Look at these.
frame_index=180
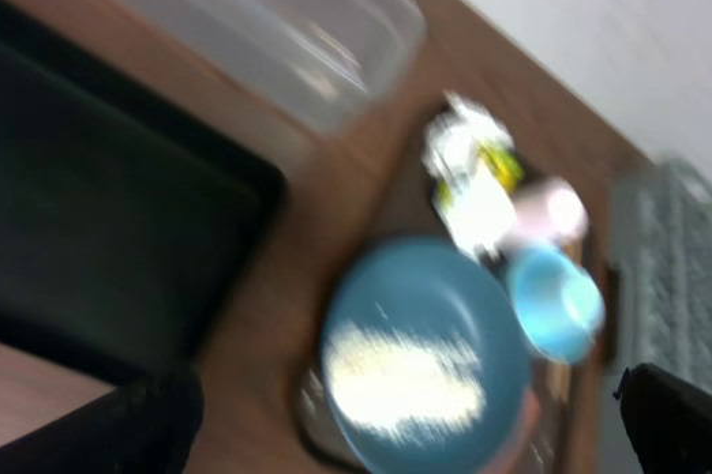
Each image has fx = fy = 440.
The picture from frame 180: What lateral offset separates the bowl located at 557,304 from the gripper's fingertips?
Right: 13.9 cm
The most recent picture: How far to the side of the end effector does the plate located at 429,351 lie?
Right: 1.6 cm
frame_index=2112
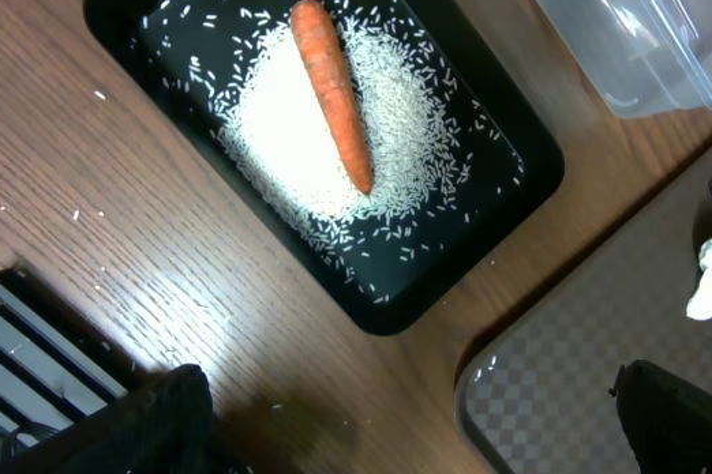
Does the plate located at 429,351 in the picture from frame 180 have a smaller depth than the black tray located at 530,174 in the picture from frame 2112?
No
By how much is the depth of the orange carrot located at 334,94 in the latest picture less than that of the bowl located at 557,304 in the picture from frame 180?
13.3 cm
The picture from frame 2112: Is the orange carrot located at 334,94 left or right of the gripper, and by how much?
Left: 5.0 cm
